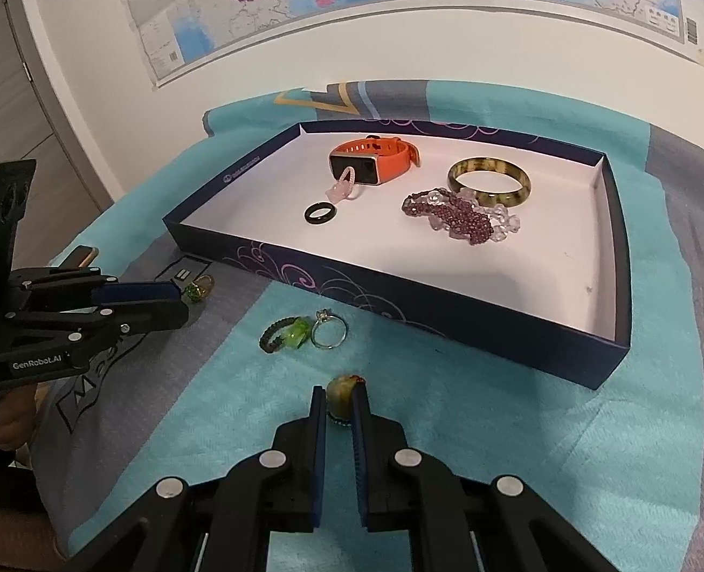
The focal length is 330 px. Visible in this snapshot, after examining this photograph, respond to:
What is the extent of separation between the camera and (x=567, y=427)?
0.332ft

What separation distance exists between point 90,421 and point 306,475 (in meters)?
0.170

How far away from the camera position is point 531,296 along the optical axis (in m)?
0.148

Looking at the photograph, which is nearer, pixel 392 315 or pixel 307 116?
pixel 392 315

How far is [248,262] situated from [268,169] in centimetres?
14.0

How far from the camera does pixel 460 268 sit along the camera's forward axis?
0.171 metres

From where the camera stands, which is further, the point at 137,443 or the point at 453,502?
the point at 137,443

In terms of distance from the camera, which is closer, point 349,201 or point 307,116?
point 349,201

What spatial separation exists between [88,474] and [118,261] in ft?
0.725

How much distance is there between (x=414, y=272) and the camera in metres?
0.175

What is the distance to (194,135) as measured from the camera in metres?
0.634

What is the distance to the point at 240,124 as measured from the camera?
0.502m

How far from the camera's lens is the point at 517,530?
0.047m

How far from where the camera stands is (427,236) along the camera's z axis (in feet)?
0.635

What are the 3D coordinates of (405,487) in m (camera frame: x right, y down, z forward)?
(0.013, 0.047, 0.067)

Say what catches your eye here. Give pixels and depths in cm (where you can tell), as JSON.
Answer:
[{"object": "dark blue tray", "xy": [387, 291], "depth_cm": 14.1}, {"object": "silver ring", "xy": [325, 315]}, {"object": "yellow-brown stone ring", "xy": [342, 393]}]

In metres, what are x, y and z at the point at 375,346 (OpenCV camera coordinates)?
(0.011, 0.028, 0.149)

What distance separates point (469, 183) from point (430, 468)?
0.685 feet
